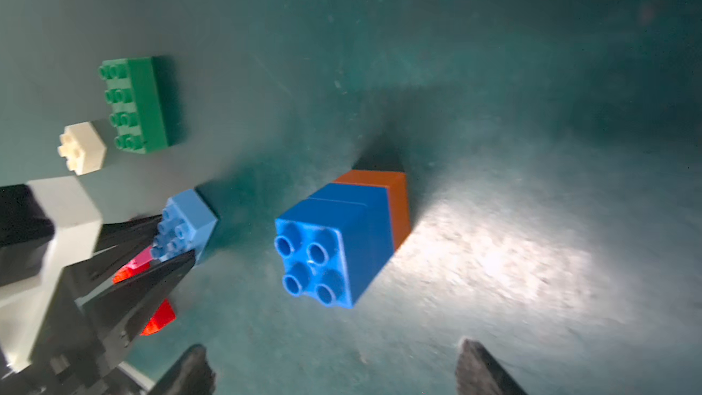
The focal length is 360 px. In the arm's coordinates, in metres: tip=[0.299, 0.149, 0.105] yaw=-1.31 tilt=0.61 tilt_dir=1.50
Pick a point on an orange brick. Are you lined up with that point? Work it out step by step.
Orange brick: pixel (357, 177)
Where the gripper would land if lowered straight down: (438, 227)
Error right in the picture ≈ -0.037 m
Error up in the picture ≈ 0.020 m
Picture right, in the arm's axes = (cos(yaw), sin(yaw)) = (cos(-1.31), sin(-1.31)) = (0.258, -0.966)
Picture up, in the arm's axes = (-sin(yaw), cos(yaw)) = (0.966, 0.258)
Move = error right × picture right + error up × picture up = -0.037 × (0.258, -0.966) + 0.020 × (0.966, 0.258) = (0.010, 0.041) m
New position = tip + move = (0.299, 0.149) + (0.010, 0.041) = (0.309, 0.190) m
Length of the move = √(0.010² + 0.041²) = 0.042 m
Lined up (within 0.02 m)? 0.042 ≥ 0.02, so no
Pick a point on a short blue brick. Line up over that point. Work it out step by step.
Short blue brick: pixel (189, 219)
Where the gripper would land if lowered straight down: (438, 227)
Error right in the picture ≈ -0.169 m
Error up in the picture ≈ -0.032 m (measured parallel to the ground, though from here the point appears above the landing spot)
Picture right, in the arm's axes = (cos(yaw), sin(yaw)) = (cos(-1.31), sin(-1.31)) = (0.258, -0.966)
Picture up, in the arm's axes = (-sin(yaw), cos(yaw)) = (0.966, 0.258)
Move = error right × picture right + error up × picture up = -0.169 × (0.258, -0.966) + (-0.032) × (0.966, 0.258) = (-0.075, 0.155) m
New position = tip + move = (0.299, 0.149) + (-0.075, 0.155) = (0.224, 0.304) m
Length of the move = √((-0.075)² + 0.155²) = 0.172 m
Lined up to begin with (within 0.02 m)? 0.172 ≥ 0.02, so no
